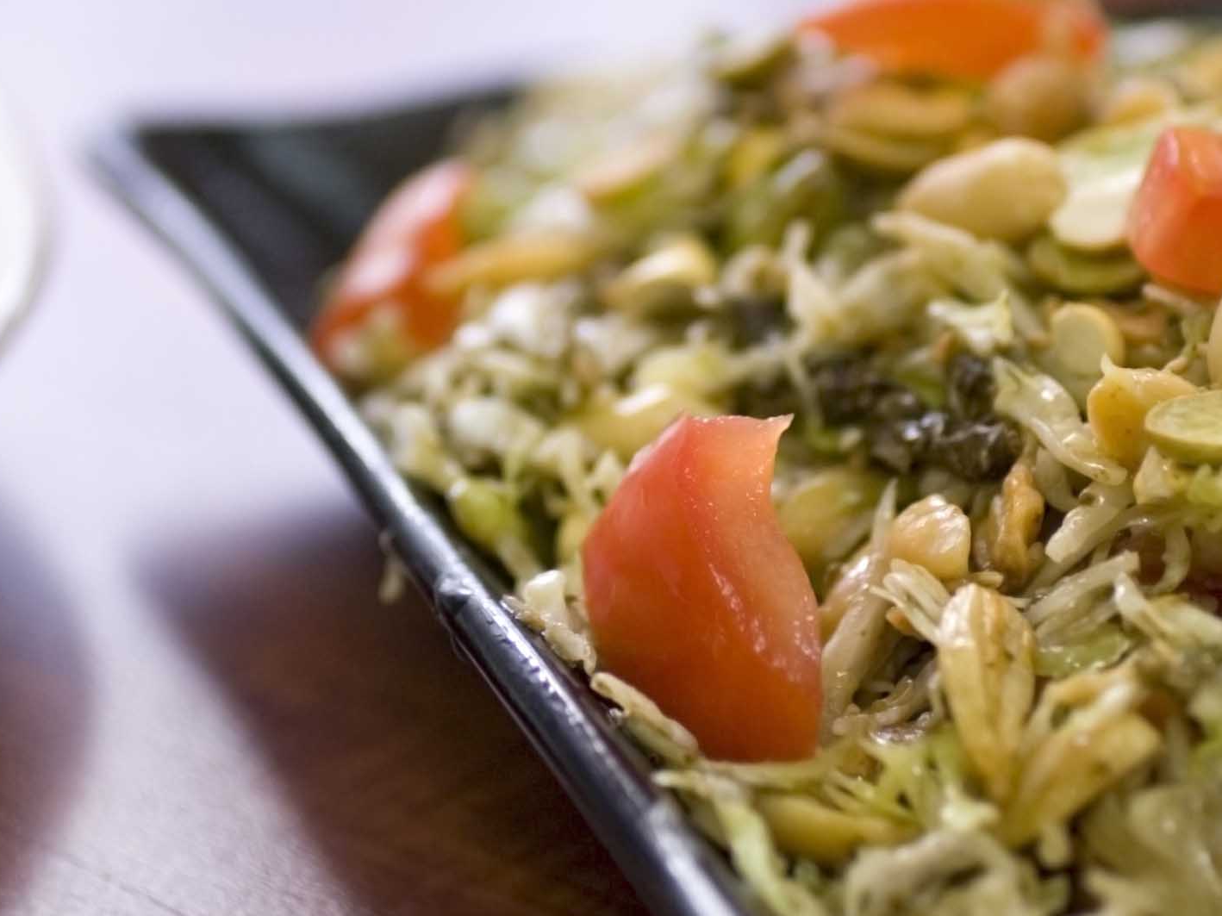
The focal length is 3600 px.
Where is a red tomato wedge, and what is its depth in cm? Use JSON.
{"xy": [709, 591], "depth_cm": 30.6}
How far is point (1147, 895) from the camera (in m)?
0.280
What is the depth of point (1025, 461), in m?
0.318
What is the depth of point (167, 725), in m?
0.356
